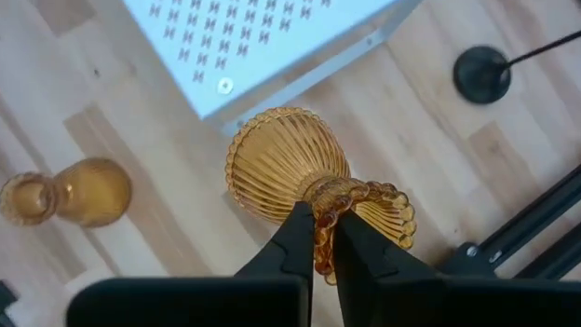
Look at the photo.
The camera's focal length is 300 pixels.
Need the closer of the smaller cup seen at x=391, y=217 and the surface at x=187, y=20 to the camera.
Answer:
smaller cup seen at x=391, y=217
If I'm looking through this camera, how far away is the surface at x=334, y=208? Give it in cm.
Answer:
9.5
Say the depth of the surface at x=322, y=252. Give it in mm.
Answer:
95
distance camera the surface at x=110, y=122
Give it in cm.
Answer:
31.4
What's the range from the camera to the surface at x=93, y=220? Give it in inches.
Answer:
11.1
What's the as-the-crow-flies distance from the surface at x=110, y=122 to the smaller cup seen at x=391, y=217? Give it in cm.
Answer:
30.8
